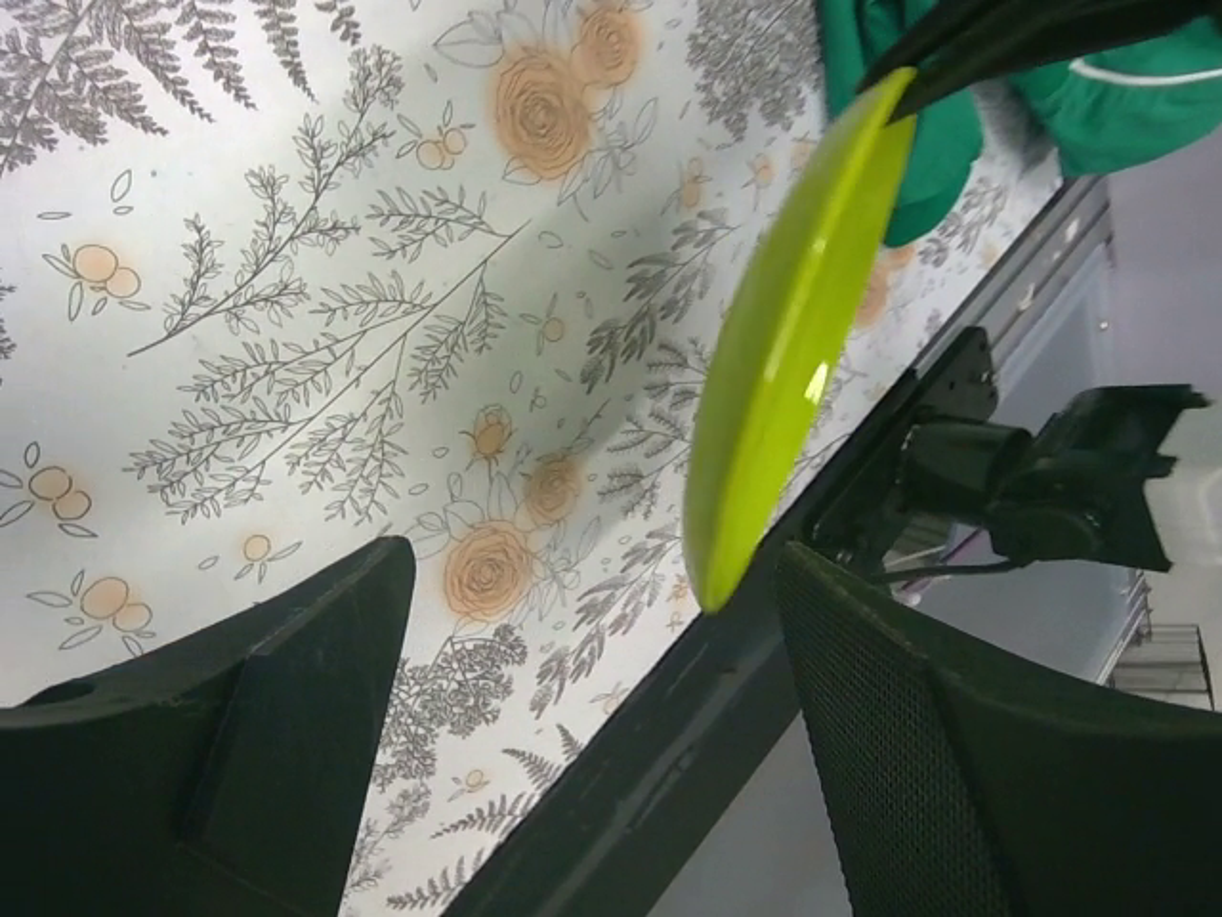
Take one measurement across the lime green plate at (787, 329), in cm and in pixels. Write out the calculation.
Physical size ≈ 11.9 cm
Edges: (689, 577), (883, 82)
Size in the image = √((883 - 689)² + (577 - 82)²) = 532 px
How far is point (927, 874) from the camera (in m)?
0.08
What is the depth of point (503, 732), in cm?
31.7
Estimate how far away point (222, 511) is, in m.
0.23
